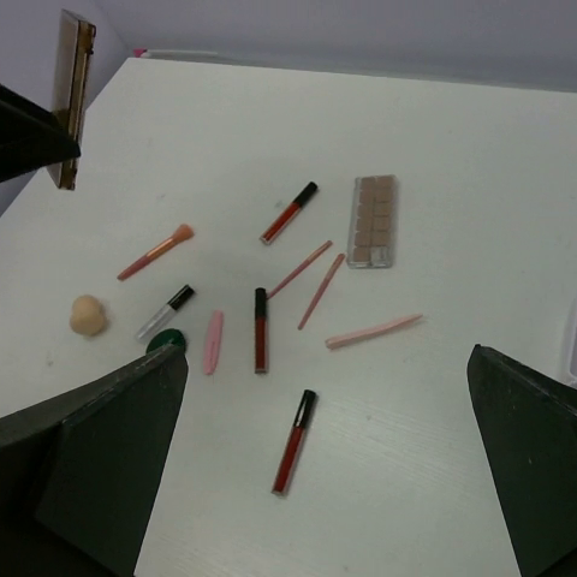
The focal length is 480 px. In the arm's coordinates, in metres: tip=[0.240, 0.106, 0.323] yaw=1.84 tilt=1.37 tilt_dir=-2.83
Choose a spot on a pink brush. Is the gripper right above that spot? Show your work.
Pink brush: at (216, 321)
Where the gripper would land: (417, 480)
Gap right in the image ≈ -0.216 m
Gap up in the image ≈ 0.182 m
Image right, in the arm's axes = (cos(yaw), sin(yaw)) = (cos(1.84), sin(1.84)) = (-0.266, 0.964)
Image up, in the arm's axes = (-sin(yaw), cos(yaw)) = (-0.964, -0.266)
Move = gap right × image right + gap up × image up = -0.216 × (-0.266, 0.964) + 0.182 × (-0.964, -0.266) = (-0.118, -0.257) m
Goal = tip + move = (0.240, 0.106) + (-0.118, -0.257) = (0.122, -0.151) m
Distance to move = √((-0.118)² + (-0.257)²) = 0.283 m
Lined up (within 0.02 m)? 0.283 ≥ 0.02, so no
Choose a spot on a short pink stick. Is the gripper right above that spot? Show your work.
Short pink stick: at (340, 259)
Where the gripper would land: (417, 480)
Gap right in the image ≈ -0.067 m
Gap up in the image ≈ 0.247 m
Image right, in the arm's axes = (cos(yaw), sin(yaw)) = (cos(1.84), sin(1.84)) = (-0.266, 0.964)
Image up, in the arm's axes = (-sin(yaw), cos(yaw)) = (-0.964, -0.266)
Move = gap right × image right + gap up × image up = -0.067 × (-0.266, 0.964) + 0.247 × (-0.964, -0.266) = (-0.220, -0.130) m
Goal = tip + move = (0.240, 0.106) + (-0.220, -0.130) = (0.020, -0.024) m
Distance to move = √((-0.220)² + (-0.130)²) = 0.256 m
Lined up (within 0.02 m)? 0.256 ≥ 0.02, so no
